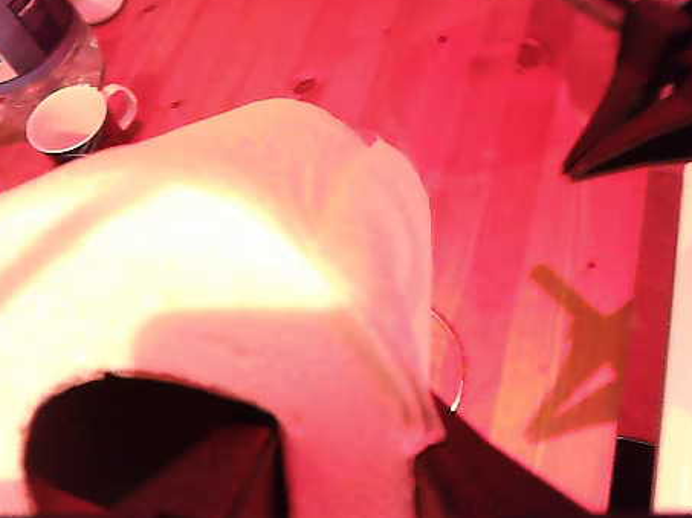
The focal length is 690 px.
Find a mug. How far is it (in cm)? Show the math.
Pixel: (72, 123)
Opposite edges: (26, 137), (137, 100)
Span in the image = √((137 − 26)² + (137 − 100)²) = 117 px
Physical span ≈ 11.7 cm
Distance = focal length × physical span / span in the image = 690 × 11.7 / 117 = 69.0 cm
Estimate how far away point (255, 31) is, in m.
0.801
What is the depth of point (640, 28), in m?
0.327
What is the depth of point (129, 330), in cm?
9.3
